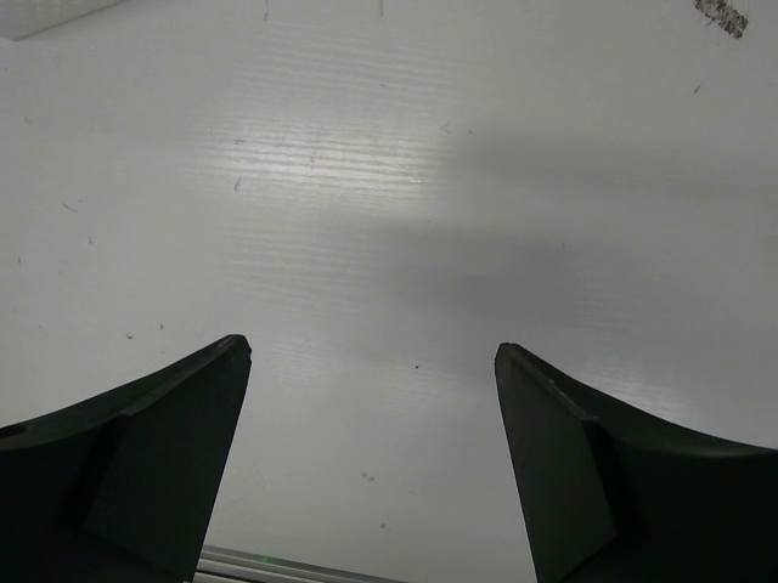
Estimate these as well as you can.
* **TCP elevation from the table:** 14.5 centimetres
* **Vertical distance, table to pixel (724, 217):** 0.0 centimetres
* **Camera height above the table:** 28.5 centimetres
